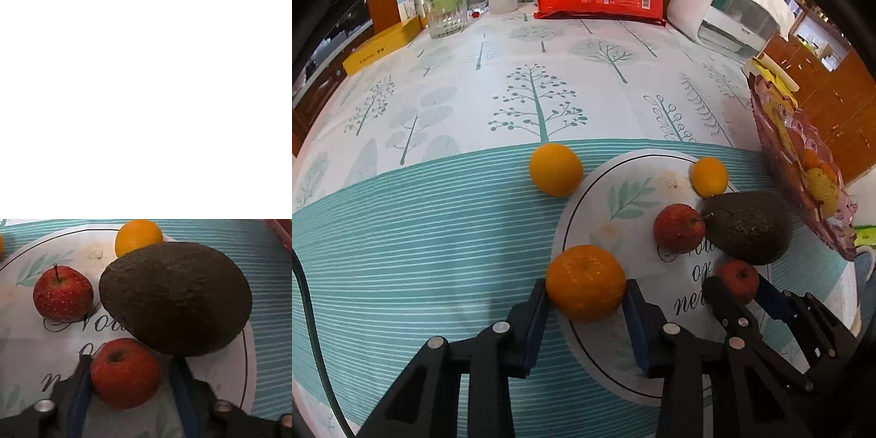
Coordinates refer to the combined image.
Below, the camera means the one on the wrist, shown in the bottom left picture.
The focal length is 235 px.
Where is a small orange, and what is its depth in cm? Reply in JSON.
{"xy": [139, 237], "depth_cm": 14.2}
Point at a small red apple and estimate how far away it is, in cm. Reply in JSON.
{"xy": [125, 373], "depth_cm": 9.7}
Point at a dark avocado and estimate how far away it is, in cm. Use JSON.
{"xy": [175, 298], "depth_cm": 9.3}
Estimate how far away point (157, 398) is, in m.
0.12
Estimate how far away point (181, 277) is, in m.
0.09
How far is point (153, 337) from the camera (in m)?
0.10
